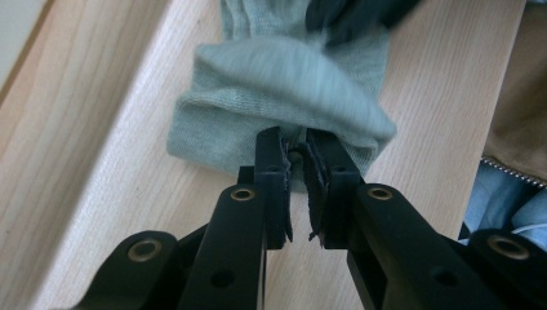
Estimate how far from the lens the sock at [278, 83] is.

The depth is 9 centimetres.

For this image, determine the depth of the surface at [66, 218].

Maybe 11 centimetres.

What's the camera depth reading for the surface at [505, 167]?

Its depth is about 18 centimetres.

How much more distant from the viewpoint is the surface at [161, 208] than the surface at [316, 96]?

That's about 4 centimetres.

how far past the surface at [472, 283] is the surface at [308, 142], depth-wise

By about 5 centimetres.

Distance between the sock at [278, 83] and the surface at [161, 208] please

It's about 8 centimetres.

